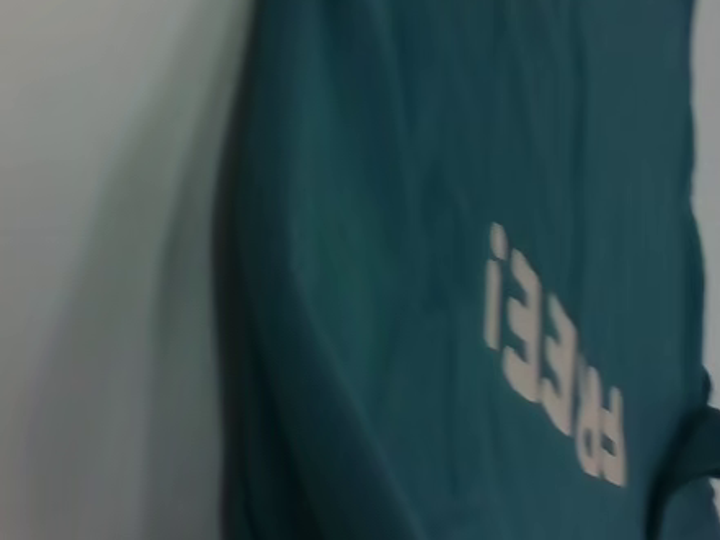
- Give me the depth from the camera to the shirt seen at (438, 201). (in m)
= 0.307
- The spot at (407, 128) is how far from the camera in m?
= 0.286
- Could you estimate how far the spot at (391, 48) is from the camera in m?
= 0.273
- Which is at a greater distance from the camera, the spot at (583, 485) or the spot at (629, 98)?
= spot at (629, 98)
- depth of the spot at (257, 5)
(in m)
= 0.237
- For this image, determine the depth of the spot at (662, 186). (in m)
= 0.620
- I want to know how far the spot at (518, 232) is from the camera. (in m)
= 0.377
